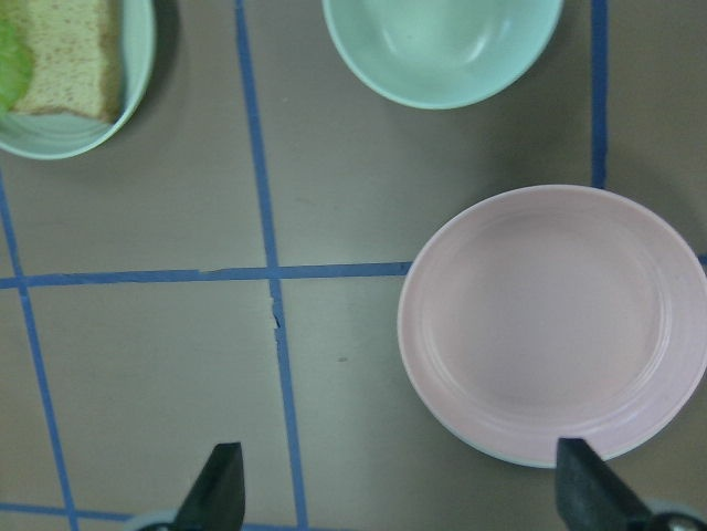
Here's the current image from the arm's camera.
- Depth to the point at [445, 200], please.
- The point at [445, 200] sits about 14.7 in away.
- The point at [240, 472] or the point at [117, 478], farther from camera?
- The point at [117, 478] is the farther one.
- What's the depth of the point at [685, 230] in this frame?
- Its depth is about 13.6 in.
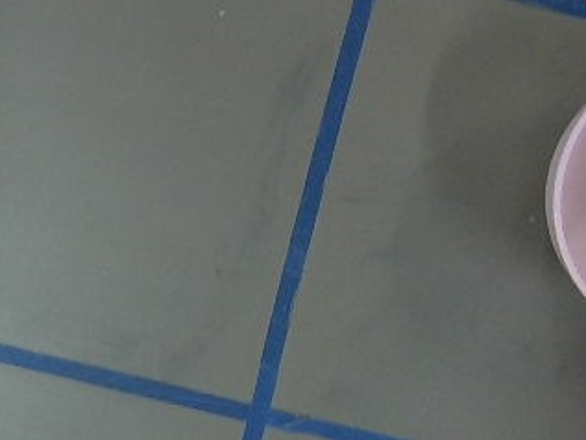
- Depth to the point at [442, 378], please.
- The point at [442, 378] sits about 17.9 in away.
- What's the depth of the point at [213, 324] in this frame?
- Its depth is about 17.4 in.
